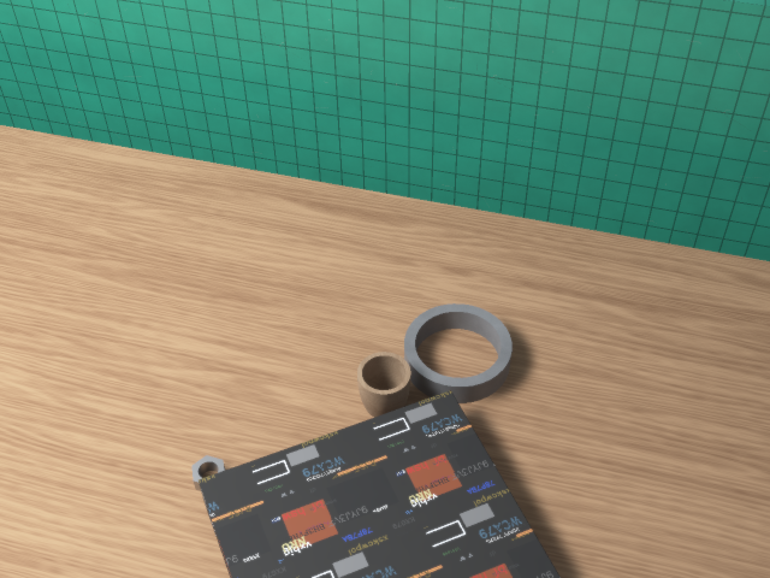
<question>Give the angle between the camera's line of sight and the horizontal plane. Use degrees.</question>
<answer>About 47 deg.</answer>
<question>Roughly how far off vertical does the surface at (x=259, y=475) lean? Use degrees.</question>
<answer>About 90 deg.</answer>
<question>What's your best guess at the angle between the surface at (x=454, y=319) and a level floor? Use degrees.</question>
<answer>About 90 deg.</answer>
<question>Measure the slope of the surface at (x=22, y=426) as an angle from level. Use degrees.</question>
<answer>About 0 deg.</answer>
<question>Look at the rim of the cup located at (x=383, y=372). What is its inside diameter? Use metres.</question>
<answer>About 0.04 meters.</answer>
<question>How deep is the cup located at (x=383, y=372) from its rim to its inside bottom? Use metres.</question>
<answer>About 0.04 meters.</answer>
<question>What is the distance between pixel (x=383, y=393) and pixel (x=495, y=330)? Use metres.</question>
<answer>About 0.13 meters.</answer>
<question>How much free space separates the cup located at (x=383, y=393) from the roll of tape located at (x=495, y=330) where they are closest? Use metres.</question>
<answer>About 0.01 meters.</answer>
